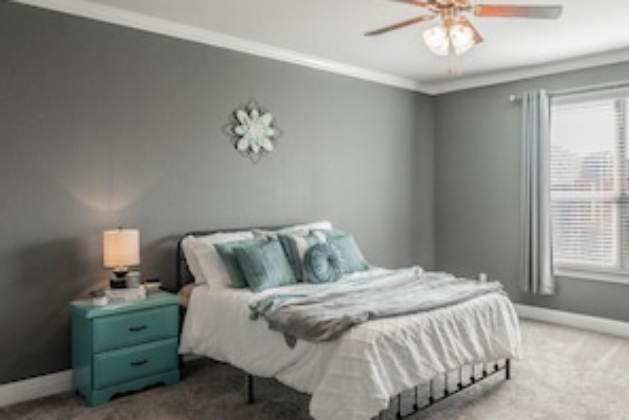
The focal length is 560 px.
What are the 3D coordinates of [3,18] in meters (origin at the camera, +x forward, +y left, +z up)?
(3.83, 1.88, 1.19)

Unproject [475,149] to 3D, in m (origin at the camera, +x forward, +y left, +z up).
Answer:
(5.92, -1.80, 0.66)

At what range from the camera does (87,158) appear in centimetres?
415

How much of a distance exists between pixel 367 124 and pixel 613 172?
2445 mm

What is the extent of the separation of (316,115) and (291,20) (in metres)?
1.31

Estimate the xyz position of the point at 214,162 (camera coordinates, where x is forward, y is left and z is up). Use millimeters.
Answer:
(4735, 758, 387)

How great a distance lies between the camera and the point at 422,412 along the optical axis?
3293 millimetres

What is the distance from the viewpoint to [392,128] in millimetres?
6007

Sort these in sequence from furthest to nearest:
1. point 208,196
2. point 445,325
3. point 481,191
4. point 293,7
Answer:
point 481,191, point 208,196, point 293,7, point 445,325

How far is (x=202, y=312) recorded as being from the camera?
3925 mm

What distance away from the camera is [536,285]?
5253 mm

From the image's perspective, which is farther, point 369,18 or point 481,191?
point 481,191

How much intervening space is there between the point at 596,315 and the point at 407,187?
2.36 meters

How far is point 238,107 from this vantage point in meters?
4.85

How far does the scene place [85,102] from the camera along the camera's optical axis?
4135 mm

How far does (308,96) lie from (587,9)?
257 cm

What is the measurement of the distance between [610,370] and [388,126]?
3274 mm

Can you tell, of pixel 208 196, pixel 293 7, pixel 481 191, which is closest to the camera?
pixel 293 7

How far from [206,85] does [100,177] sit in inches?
43.2

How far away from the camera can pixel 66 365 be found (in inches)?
160

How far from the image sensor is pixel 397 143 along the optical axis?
238 inches

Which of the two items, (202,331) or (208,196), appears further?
(208,196)

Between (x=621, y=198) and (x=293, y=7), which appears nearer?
(x=293, y=7)
